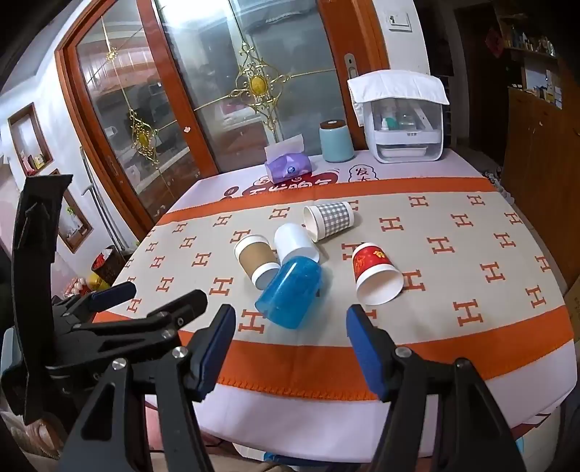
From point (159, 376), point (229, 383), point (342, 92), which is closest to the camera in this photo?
point (159, 376)

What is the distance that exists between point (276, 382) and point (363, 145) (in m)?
0.81

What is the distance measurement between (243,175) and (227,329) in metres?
0.83

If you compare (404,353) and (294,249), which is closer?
(404,353)

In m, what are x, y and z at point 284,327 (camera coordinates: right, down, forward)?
(-0.009, 0.111, 0.305)

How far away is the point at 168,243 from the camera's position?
609 mm

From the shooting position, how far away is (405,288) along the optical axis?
318mm

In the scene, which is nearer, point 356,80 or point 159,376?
point 159,376

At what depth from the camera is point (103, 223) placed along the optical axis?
1179 mm

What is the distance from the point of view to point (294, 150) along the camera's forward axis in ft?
2.20

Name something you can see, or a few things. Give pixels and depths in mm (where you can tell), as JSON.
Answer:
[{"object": "brown-sleeved paper cup", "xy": [257, 260], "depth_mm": 368}, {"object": "white cup", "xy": [294, 241], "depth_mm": 378}, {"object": "grey checked cup", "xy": [330, 220], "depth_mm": 410}, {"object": "red paper cup", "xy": [375, 272], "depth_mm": 276}, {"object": "wooden cabinet", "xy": [540, 145]}, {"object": "blue plastic cup", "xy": [290, 292], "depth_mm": 303}]

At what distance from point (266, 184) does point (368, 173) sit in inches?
13.03

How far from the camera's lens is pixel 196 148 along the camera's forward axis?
86.0 cm

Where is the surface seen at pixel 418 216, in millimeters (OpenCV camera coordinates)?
(280, -72, 424)

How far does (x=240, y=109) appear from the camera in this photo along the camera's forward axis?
0.74 meters

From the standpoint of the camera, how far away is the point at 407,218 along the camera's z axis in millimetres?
429

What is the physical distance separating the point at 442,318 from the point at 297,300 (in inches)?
8.75

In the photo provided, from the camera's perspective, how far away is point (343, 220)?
419 mm
